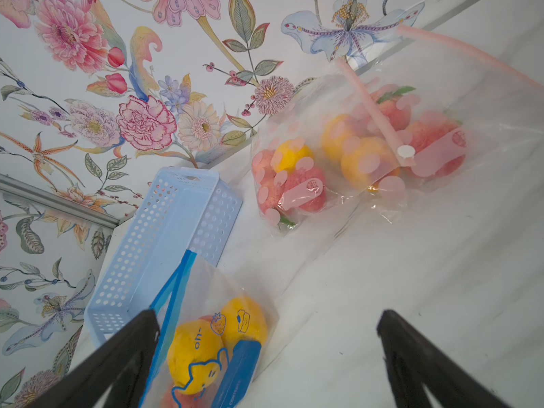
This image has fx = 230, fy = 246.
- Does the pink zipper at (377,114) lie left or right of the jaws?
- right
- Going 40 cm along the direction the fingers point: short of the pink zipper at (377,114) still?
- no
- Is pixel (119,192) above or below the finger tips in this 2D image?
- above
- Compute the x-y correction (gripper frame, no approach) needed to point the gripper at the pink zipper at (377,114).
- right: 13.7 cm; up: 4.6 cm
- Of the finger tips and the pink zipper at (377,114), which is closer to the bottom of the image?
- the finger tips
